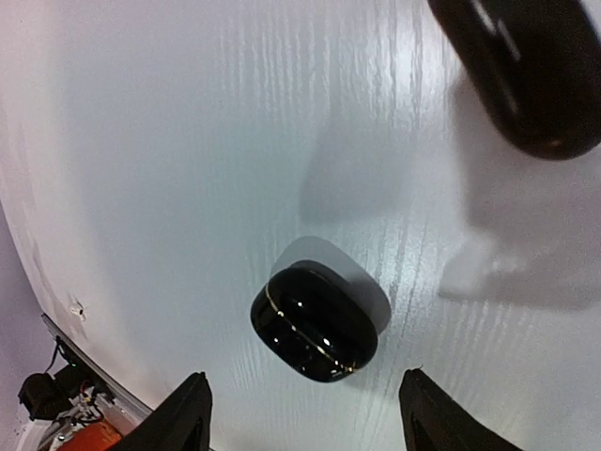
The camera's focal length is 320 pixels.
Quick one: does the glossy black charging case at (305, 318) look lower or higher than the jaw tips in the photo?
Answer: higher
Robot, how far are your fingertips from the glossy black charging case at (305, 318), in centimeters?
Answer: 2.9
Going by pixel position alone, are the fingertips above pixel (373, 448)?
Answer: yes
